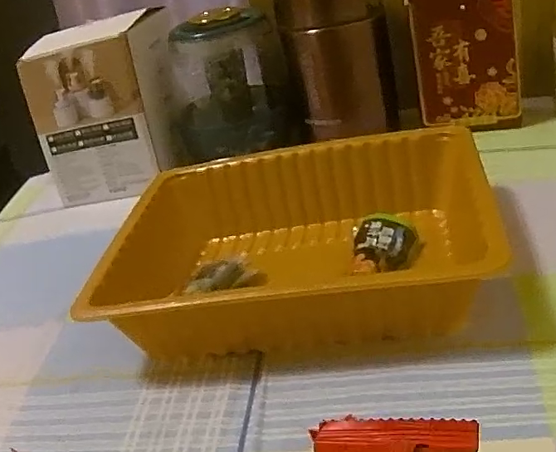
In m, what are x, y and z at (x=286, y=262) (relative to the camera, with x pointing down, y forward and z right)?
(0.029, 0.491, 0.007)

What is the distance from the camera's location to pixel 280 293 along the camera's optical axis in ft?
1.131

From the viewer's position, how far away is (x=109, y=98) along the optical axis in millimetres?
620

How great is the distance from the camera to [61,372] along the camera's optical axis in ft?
1.424

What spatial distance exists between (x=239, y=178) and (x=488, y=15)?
294mm

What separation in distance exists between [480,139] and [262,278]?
29.3 centimetres

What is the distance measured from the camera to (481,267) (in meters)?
0.322

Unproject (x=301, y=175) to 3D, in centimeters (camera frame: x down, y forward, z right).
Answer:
(-4.2, 52.2, 1.9)

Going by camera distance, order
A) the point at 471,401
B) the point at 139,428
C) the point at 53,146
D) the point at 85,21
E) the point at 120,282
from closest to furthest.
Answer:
the point at 471,401 → the point at 139,428 → the point at 120,282 → the point at 53,146 → the point at 85,21

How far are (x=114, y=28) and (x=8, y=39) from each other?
1.302 feet

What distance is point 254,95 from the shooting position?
2.094ft

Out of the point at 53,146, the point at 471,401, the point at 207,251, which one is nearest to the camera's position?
the point at 471,401

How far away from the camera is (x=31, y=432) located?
15.10 inches

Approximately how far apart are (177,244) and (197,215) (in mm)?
38

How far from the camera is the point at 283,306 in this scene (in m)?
0.363

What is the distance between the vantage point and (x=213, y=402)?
1.230 ft

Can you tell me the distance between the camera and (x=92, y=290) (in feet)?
1.314

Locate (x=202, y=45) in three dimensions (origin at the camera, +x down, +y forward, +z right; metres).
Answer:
(-0.184, 0.609, -0.079)

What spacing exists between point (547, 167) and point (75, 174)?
0.491 m

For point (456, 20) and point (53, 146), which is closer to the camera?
point (456, 20)

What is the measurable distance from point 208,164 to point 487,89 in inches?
11.56

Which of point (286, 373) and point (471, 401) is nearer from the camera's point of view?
point (471, 401)

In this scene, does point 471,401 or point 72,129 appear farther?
point 72,129
